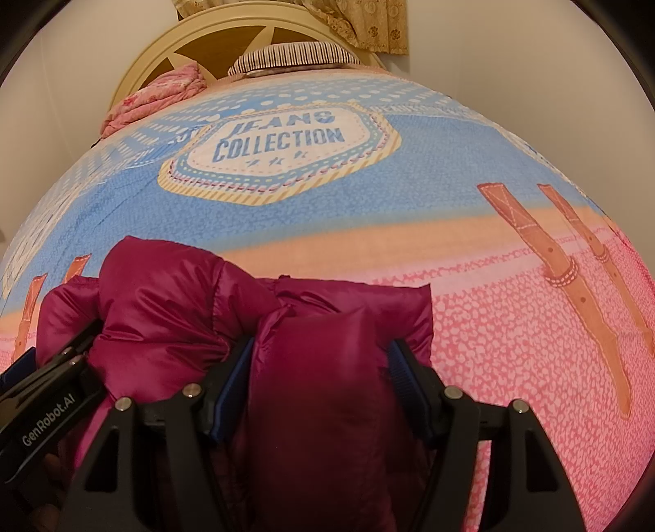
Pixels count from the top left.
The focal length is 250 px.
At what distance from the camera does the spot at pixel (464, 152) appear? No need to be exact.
27 cm

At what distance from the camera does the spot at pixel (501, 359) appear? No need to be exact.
11 cm

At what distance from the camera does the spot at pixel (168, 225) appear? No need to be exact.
20 cm

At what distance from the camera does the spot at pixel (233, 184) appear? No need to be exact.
23 cm

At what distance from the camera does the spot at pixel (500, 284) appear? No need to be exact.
14 cm

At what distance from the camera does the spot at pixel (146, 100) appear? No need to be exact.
74 cm

